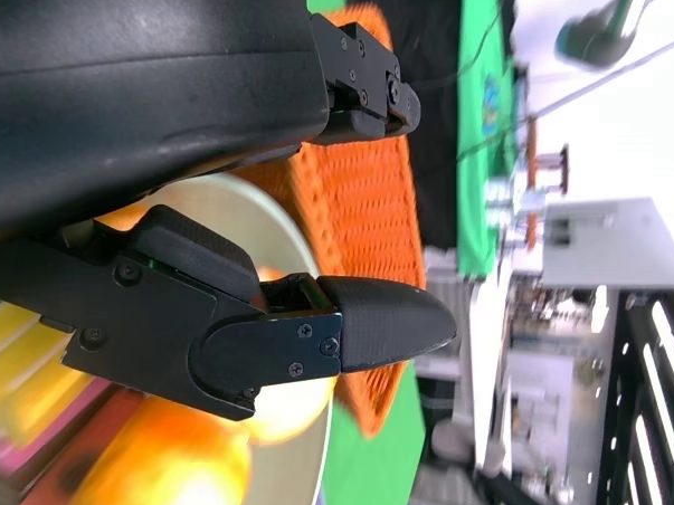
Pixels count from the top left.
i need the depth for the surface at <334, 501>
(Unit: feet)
The distance between the camera and the surface at <334, 501> comes out to 1.5 feet.

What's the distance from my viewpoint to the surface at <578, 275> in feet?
Looking through the camera, the surface at <578, 275> is about 4.0 feet away.

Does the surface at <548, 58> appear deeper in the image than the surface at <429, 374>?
yes

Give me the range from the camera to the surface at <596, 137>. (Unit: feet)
The distance from the camera to the surface at <596, 137> is 5.9 feet.

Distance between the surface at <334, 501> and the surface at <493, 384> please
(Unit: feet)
The surface at <334, 501> and the surface at <493, 384> are 3.8 feet apart.

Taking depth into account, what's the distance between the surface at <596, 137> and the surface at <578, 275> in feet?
The actual distance between the surface at <596, 137> and the surface at <578, 275> is close to 2.9 feet.

